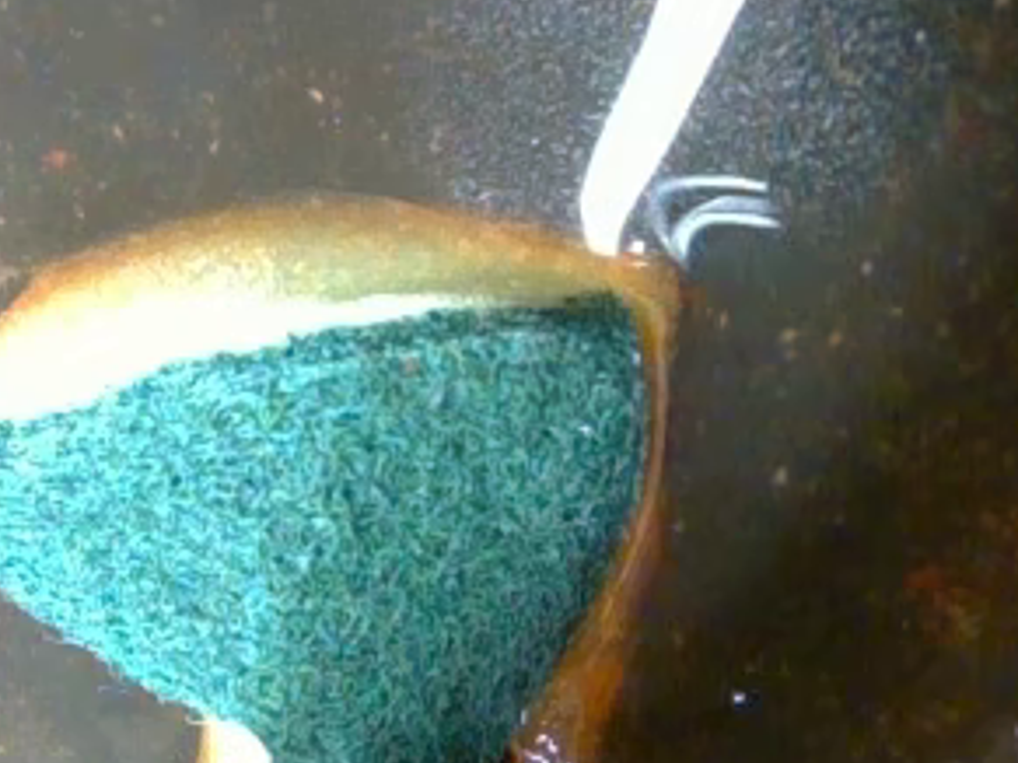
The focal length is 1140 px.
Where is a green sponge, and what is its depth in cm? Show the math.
Location: (316, 523)
Opposite edges: (198, 709), (631, 316)
Apparent span = √((631 − 198)² + (709 − 316)²) = 585 px
Physical span ≈ 4.0 cm
Depth = focal length × physical span ÷ apparent span = 1140 × 4.0 ÷ 585 = 7.8 cm
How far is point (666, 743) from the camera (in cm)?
8.9
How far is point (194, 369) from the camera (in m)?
0.074
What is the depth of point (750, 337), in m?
0.073
